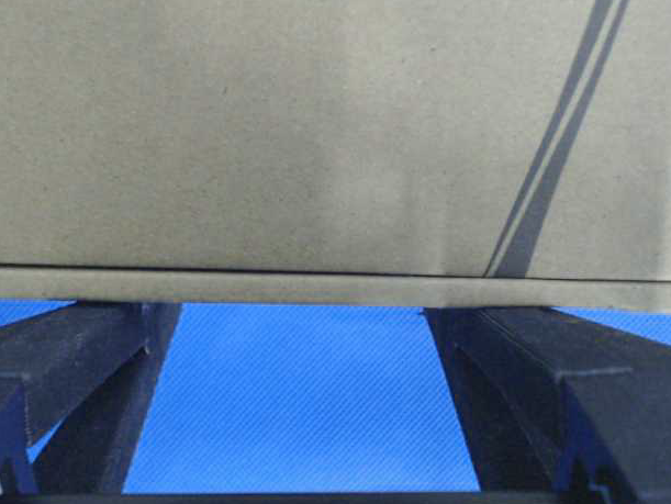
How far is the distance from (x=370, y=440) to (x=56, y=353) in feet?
0.365

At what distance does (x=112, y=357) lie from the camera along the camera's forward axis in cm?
12.2

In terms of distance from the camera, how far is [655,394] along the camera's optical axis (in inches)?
3.65

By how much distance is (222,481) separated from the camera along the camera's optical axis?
0.645 ft

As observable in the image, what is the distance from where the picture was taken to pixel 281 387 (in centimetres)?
19.5

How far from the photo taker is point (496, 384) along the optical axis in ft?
0.397

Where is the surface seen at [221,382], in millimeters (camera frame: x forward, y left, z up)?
(195, 32, -37)

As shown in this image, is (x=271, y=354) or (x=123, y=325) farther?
(x=271, y=354)

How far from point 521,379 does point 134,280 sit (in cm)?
6.8

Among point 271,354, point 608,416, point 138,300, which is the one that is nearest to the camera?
point 608,416

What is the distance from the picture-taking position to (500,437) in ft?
0.429

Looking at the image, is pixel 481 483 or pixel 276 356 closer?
pixel 481 483

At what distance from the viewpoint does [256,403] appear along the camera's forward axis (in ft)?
0.641

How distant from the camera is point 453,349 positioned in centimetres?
14.6

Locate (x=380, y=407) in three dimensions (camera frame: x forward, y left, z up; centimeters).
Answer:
(19.5, -1.2, -4.3)

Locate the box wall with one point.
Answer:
[311,122]

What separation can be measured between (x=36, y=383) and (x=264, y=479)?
0.113 metres

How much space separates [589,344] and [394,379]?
0.297ft
